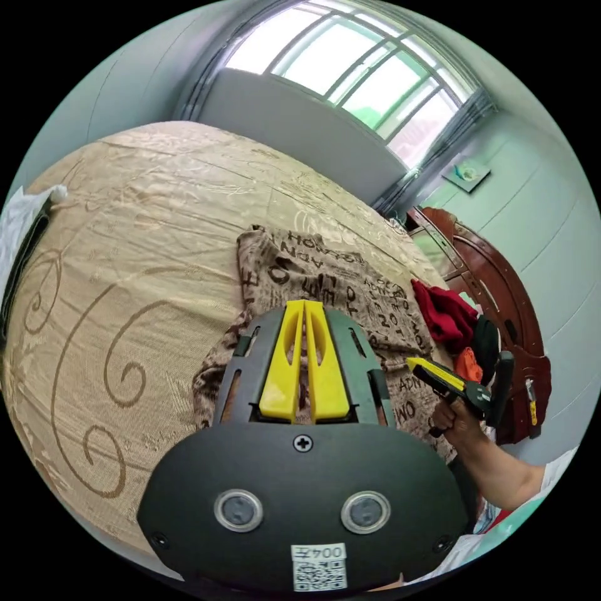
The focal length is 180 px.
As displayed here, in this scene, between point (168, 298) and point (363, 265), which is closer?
point (168, 298)

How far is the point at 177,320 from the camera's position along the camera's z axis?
0.18 m

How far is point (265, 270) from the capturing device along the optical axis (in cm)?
27.9

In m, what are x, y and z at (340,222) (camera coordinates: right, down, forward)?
(0.150, -0.345, 0.674)

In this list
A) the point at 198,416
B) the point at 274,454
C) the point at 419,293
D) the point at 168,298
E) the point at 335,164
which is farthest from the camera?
the point at 335,164

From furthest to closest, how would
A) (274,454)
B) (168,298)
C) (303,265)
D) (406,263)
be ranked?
(406,263) > (303,265) > (168,298) > (274,454)

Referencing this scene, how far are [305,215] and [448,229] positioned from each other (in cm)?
184.3

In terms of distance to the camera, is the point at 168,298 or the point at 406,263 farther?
the point at 406,263

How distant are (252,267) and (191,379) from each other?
0.553ft

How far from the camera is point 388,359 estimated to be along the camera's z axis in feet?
1.14

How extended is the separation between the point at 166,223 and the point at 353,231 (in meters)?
0.68

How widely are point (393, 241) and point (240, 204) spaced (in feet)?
3.88

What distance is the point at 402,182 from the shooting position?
182.6 cm

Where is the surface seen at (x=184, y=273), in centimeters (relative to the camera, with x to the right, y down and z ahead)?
(-17.3, -4.7, 22.0)

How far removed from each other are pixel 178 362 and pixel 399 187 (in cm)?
279.6

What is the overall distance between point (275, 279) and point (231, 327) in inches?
4.42

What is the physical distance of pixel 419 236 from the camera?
1544mm

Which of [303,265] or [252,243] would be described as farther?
[303,265]

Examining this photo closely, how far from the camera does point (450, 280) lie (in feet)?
3.79

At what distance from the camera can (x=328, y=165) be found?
5.704 ft

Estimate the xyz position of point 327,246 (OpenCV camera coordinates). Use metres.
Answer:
(0.066, -0.171, 0.486)

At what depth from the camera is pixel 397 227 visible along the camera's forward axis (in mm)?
1606

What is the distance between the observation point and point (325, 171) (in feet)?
5.88
